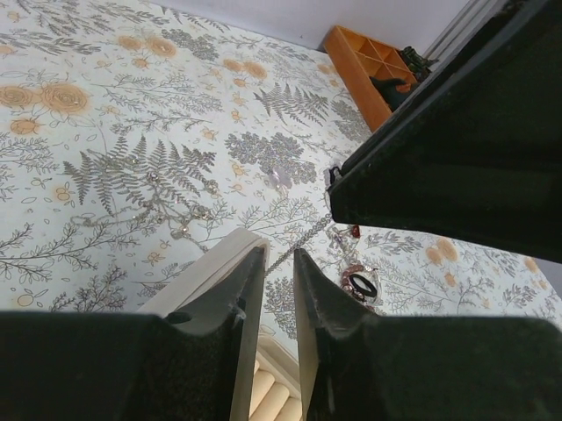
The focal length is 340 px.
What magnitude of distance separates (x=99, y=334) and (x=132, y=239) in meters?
0.29

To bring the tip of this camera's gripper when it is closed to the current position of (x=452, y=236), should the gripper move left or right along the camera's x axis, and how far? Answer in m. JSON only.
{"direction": "right", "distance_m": 0.054}

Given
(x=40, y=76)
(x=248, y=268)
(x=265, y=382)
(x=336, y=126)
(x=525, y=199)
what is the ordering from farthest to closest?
(x=336, y=126) > (x=40, y=76) > (x=265, y=382) > (x=248, y=268) > (x=525, y=199)

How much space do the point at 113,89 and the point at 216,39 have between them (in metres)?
0.23

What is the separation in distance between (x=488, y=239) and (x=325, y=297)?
0.05 meters

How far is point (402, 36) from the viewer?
78.9cm

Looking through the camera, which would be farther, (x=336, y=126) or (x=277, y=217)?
(x=336, y=126)

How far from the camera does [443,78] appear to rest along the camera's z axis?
8.9 cm

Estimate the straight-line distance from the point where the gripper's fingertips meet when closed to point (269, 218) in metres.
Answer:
0.24

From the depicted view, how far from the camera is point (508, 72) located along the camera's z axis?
75mm

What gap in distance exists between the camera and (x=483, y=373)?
0.03m

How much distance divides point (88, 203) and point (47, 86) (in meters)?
0.15

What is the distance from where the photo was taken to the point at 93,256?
27.9 centimetres

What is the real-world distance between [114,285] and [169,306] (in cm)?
13.4

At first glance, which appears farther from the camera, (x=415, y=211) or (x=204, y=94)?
(x=204, y=94)

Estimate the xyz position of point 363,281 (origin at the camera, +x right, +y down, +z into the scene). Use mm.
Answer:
(95, 78, 399)

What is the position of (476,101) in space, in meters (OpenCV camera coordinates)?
(0.046, -0.027, 0.081)

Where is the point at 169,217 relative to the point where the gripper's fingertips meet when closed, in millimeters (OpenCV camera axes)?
(-107, -17, 182)

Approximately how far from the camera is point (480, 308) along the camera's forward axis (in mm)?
480

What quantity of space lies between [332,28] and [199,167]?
0.50m

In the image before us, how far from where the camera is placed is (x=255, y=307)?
10.9cm

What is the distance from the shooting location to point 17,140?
0.30 metres

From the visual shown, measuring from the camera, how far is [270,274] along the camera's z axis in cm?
35.0

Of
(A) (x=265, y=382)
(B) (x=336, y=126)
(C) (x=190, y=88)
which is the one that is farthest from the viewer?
(B) (x=336, y=126)

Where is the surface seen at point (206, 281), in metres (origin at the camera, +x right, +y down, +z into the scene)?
(-0.041, 0.035, 0.183)

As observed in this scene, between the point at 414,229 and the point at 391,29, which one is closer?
the point at 414,229

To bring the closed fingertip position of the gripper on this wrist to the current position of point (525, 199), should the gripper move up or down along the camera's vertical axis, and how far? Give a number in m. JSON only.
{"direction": "up", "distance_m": 0.023}
